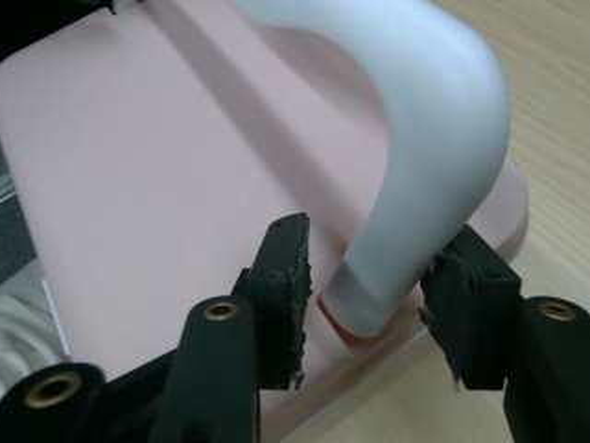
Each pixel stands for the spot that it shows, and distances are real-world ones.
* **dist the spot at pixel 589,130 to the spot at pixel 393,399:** 25cm
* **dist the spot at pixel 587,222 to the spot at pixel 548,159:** 6cm
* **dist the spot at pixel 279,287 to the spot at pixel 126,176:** 15cm
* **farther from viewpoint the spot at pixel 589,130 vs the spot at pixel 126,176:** the spot at pixel 589,130
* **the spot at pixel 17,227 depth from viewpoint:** 115cm
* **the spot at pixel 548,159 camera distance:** 28cm
